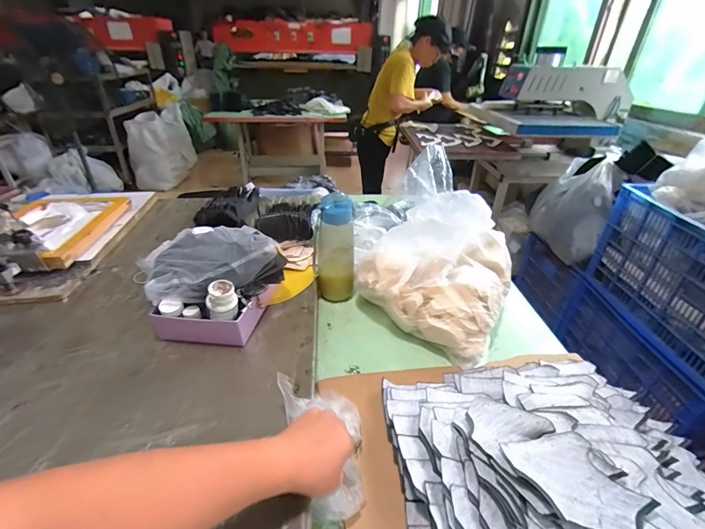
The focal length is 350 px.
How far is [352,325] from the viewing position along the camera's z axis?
29.43 inches

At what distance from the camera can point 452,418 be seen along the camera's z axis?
50.0 centimetres

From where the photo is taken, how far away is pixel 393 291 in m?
0.67

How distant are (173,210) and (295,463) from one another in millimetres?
990

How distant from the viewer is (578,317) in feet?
5.22

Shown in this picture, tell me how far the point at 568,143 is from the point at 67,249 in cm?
232.2

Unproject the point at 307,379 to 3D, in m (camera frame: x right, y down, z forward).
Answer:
(-0.072, 0.181, 0.556)

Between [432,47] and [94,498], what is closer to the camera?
[94,498]

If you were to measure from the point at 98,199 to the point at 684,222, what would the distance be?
5.892 ft

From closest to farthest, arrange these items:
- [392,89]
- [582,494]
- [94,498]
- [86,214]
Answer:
[94,498], [582,494], [86,214], [392,89]

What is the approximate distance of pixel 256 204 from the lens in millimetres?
1103

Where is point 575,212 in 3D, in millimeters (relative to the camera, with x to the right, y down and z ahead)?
(958, -222, 1510)

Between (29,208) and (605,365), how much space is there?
207.1 centimetres

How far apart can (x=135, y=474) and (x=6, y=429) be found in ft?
1.21

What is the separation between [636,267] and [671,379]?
1.261 ft

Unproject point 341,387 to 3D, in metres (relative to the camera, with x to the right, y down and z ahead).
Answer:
(-0.019, 0.209, 0.599)

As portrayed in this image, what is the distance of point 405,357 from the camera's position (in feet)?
2.19

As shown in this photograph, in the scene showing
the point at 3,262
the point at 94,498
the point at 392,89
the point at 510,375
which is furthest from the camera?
the point at 392,89

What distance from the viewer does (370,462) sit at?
1.763 ft

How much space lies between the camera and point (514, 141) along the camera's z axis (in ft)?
7.39

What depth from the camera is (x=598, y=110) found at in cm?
178.8

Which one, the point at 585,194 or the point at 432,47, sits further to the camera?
the point at 432,47
